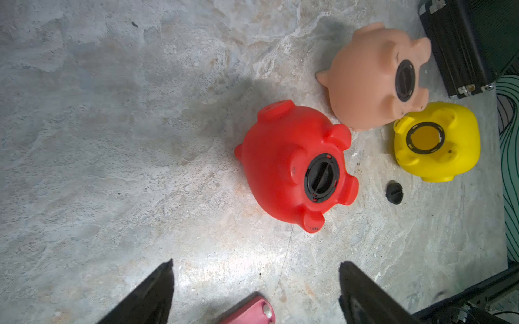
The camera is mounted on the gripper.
Ignoring left-right and up-down, how far ahead of the fingers along the gripper's axis is the yellow piggy bank at column 436, row 136? Measure in cm. Number only.

19.7

left or right for the yellow piggy bank at column 436, row 136

right

As viewed from the wrist camera, by how much is the yellow piggy bank at column 436, row 136 above or below the gripper's line? Measure in cm. Number only. Positive means down.

-0.2

